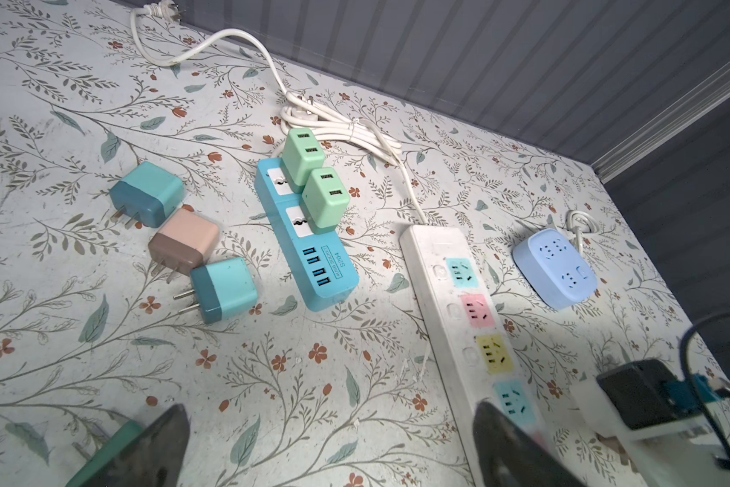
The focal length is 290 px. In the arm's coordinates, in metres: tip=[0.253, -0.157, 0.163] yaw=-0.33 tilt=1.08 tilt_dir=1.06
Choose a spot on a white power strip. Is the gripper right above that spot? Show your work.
White power strip: at (443, 284)
Where the gripper would land: (264, 443)
Gap right in the image ≈ 0.169 m
Gap up in the image ≈ 0.134 m
Image right, in the arm's axes = (cos(yaw), sin(yaw)) = (cos(-0.33), sin(-0.33)) = (0.946, -0.324)
Image up, in the arm's axes = (-sin(yaw), cos(yaw)) = (0.324, 0.946)
Move = gap right × image right + gap up × image up = 0.169 × (0.946, -0.324) + 0.134 × (0.324, 0.946) = (0.203, 0.072) m
New position = tip + move = (0.253, -0.157) + (0.203, 0.072) = (0.456, -0.085) m
Length of the move = √(0.203² + 0.072²) = 0.215 m
Lined up (within 0.02 m)? 0.215 ≥ 0.02, so no
